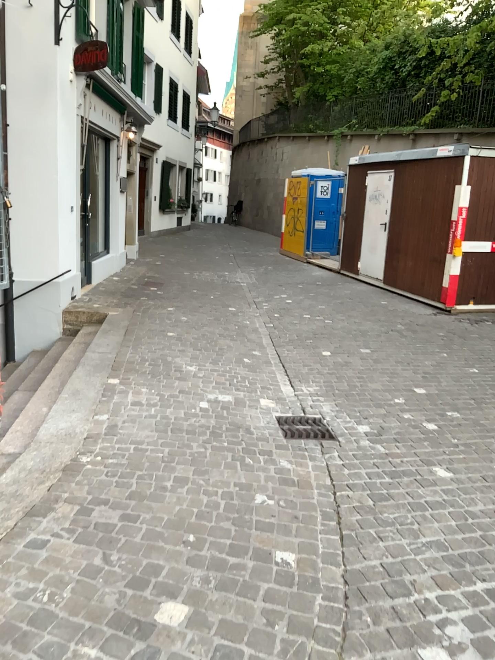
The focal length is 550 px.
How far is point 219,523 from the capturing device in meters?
2.67

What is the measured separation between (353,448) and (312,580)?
4.72ft

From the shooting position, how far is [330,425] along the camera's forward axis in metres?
4.09

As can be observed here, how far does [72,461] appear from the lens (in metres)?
3.11

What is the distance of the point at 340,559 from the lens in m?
2.51

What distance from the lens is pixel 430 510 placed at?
2957 millimetres

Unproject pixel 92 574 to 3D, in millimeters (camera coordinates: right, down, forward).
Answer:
(-631, 1001, 2240)

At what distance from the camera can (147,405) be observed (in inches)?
160

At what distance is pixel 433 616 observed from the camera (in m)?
2.18

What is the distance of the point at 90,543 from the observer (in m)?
2.42

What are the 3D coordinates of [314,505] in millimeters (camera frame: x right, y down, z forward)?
(352, 946, 2949)

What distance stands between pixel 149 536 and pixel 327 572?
31.9 inches

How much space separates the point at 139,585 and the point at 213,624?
1.16 feet

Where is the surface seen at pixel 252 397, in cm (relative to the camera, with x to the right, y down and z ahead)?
(3, 57, 454)

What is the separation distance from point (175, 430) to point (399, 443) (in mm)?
1540

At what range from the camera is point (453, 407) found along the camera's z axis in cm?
453

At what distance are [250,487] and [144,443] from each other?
2.53 ft
